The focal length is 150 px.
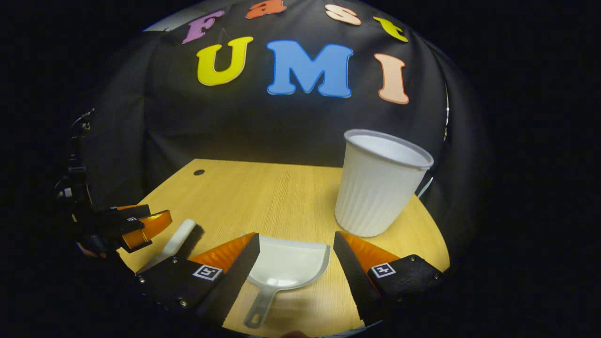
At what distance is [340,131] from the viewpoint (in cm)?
55.7

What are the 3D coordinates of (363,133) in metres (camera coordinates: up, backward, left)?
(0.107, -0.331, -0.150)

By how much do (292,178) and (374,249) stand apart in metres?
0.471

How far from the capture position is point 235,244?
0.339 feet

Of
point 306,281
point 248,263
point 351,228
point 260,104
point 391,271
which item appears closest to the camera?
point 391,271

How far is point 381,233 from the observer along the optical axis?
32.0 cm

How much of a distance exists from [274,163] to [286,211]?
0.298 meters

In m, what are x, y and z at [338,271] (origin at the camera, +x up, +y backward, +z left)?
(-0.229, -0.240, -0.077)

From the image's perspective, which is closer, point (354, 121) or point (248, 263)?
point (248, 263)

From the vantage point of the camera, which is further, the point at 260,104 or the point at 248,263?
the point at 260,104

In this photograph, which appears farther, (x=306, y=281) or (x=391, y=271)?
(x=306, y=281)

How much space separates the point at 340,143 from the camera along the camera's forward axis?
0.586 meters

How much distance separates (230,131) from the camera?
1.843 feet

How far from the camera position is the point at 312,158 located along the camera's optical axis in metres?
0.628

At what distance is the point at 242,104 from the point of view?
49.9 cm

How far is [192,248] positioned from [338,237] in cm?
34.4

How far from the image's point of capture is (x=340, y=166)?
2.119ft

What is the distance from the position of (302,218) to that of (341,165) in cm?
35.2

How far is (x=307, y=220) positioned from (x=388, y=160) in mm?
273

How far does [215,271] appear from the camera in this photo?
0.060 metres

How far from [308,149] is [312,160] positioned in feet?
0.181

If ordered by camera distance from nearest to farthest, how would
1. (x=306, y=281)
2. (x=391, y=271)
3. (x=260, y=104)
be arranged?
(x=391, y=271)
(x=306, y=281)
(x=260, y=104)

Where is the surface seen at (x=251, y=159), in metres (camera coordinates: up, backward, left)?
(0.067, -0.635, 0.218)
